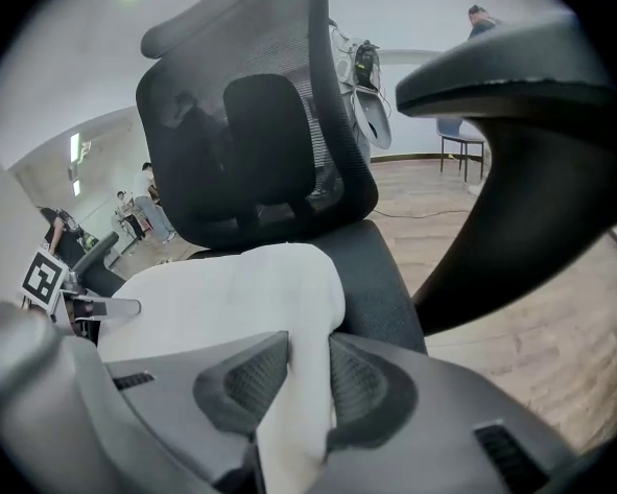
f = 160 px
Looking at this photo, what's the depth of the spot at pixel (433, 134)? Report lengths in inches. Depth: 60.9 inches.
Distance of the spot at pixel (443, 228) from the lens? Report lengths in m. I'd estimate 0.781 metres.
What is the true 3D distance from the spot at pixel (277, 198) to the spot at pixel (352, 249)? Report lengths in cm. Somewhere around 16.2 centimetres.
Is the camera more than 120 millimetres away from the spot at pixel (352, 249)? yes
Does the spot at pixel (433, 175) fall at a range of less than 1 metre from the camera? no
